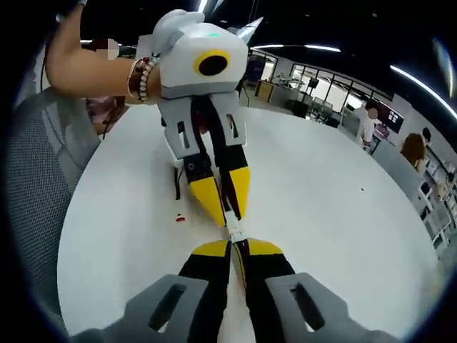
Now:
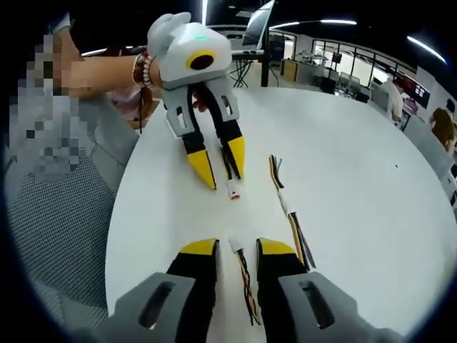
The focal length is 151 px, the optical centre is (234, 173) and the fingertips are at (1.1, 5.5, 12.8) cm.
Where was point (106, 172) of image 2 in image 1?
[66, 173]
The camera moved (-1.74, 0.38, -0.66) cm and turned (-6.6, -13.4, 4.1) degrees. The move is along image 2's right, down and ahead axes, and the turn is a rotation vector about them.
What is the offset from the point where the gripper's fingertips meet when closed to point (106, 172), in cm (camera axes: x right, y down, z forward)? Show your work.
In image 1: (66, 173)
Lens distortion: too large to triangulate
Depth ≈ 19.8 cm
Right of the camera ≈ -22.9 cm
Down from the camera ≈ -0.2 cm
Offset = (right, down, depth) - fingertips = (-22.9, -0.2, 19.8) - (1.1, 5.5, 12.8) = (-24.0, -5.7, 7.0) cm
Between the fingers? no
